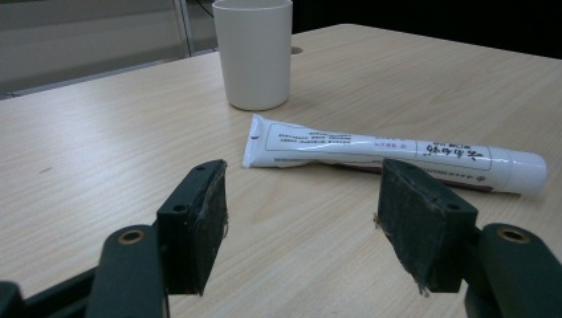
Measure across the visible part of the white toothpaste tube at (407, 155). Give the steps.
Physical span ≈ 19.6 cm
Edge pixels: (249, 141), (547, 169)
Span in the image = √((547 - 249)² + (169 - 141)²) = 299 px
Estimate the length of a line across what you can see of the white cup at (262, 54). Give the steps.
Physical span ≈ 6.6 cm
Edge pixels: (220, 54), (289, 54)
Span in the image = 289 - 220 = 69 px
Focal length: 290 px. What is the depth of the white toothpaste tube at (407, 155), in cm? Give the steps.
Depth = focal length · physical span / span in the image = 290 · 19.6 / 299 = 19.0 cm
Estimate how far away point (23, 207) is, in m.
0.19
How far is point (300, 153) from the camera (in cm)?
20.5
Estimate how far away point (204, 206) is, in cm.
7.7
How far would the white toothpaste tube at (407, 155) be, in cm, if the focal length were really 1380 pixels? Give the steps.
Depth = focal length · physical span / span in the image = 1380 · 19.6 / 299 = 90.5 cm
